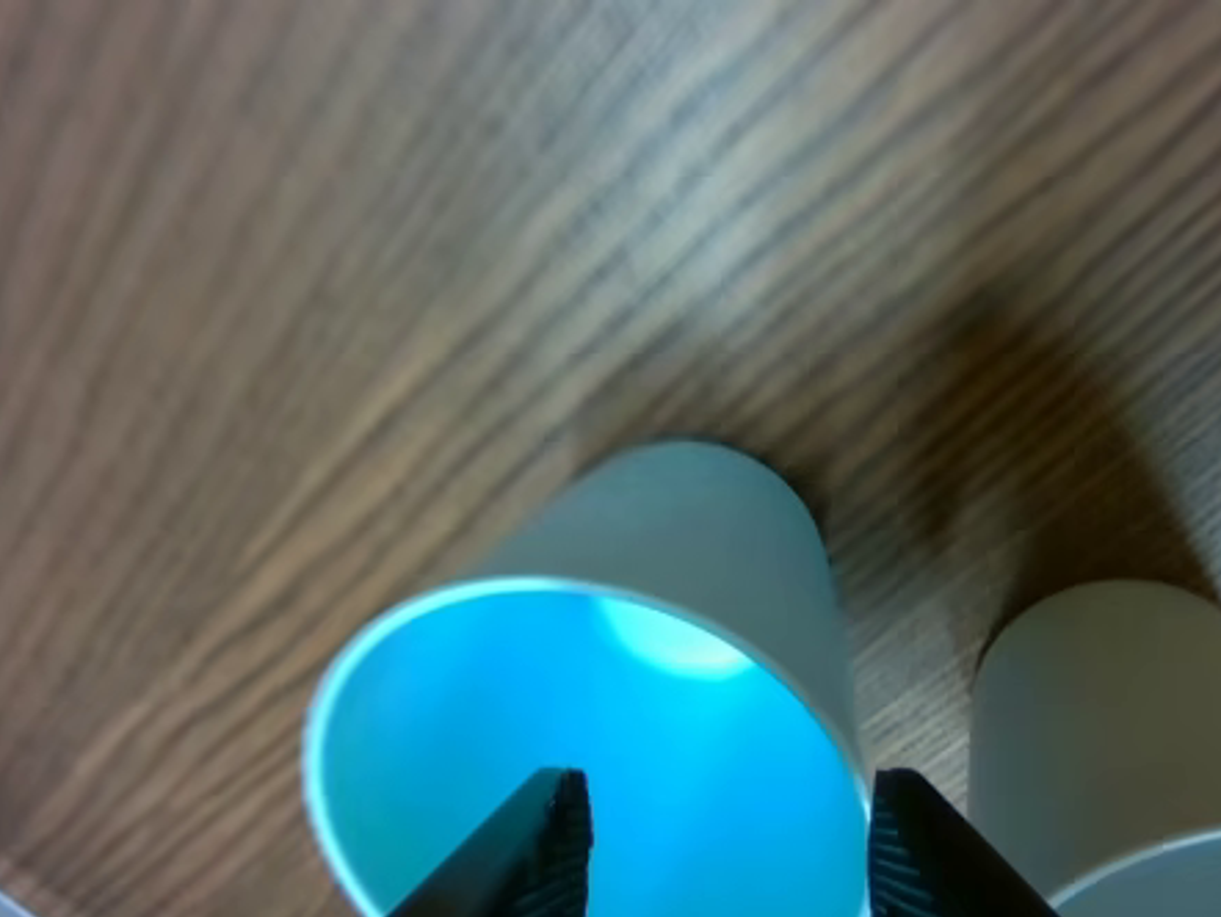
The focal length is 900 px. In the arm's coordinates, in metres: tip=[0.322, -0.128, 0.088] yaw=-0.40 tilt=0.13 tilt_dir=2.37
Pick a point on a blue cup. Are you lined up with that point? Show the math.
Blue cup: pixel (631, 658)
Going straight down, the gripper lands at: (767, 524)
Error right in the picture ≈ -0.030 m
Error up in the picture ≈ -0.040 m
Picture right, in the arm's axes = (cos(yaw), sin(yaw)) = (cos(-0.40), sin(-0.40)) = (0.921, -0.389)
Picture up, in the arm's axes = (-sin(yaw), cos(yaw)) = (0.389, 0.921)
Move = error right × picture right + error up × picture up = -0.030 × (0.921, -0.389) + (-0.040) × (0.389, 0.921) = (-0.043, -0.025) m
Target = tip + move = (0.322, -0.128) + (-0.043, -0.025) = (0.279, -0.153) m
Length of the move = √((-0.043)² + (-0.025)²) = 0.050 m
Lined up (within 0.02 m)? 0.050 ≥ 0.02, so no
